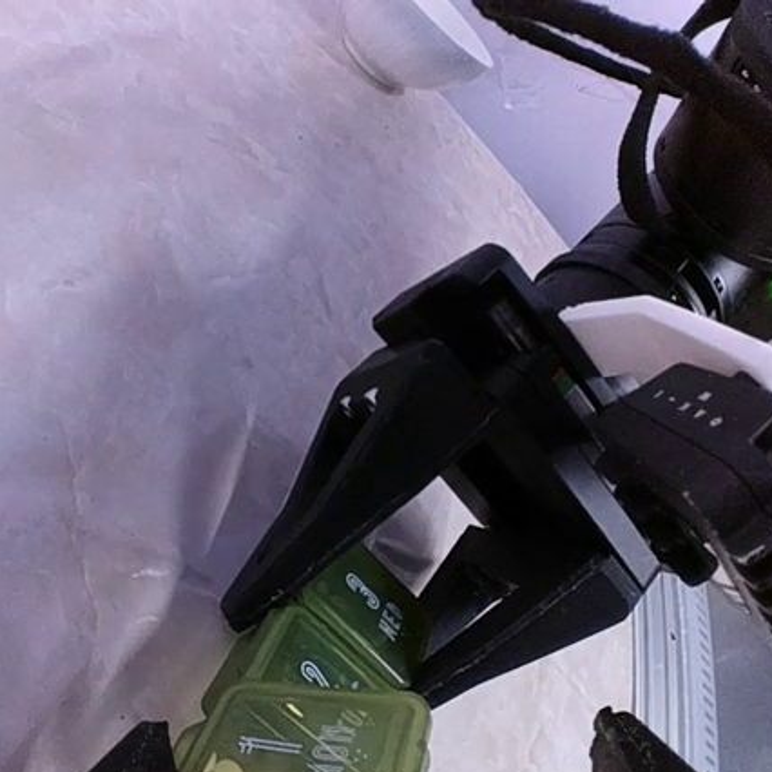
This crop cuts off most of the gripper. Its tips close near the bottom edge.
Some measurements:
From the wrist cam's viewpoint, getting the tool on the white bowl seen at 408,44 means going up.
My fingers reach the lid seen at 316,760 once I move 1.2 cm to the left, 0.7 cm down and 0.3 cm forward.
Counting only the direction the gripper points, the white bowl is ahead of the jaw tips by 35.9 cm.
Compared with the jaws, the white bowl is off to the right.
